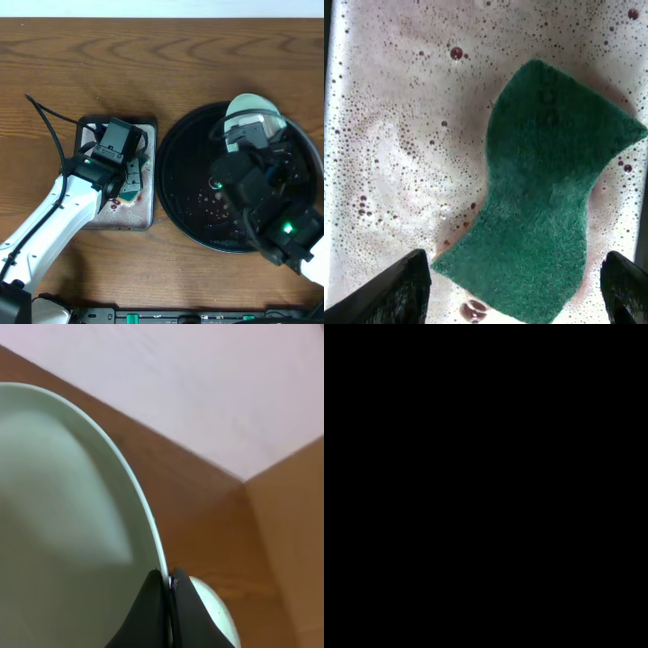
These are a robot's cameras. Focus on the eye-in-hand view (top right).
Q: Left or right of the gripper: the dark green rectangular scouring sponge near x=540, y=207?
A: Right
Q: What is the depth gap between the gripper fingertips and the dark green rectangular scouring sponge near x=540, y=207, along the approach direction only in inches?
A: 1.7 inches
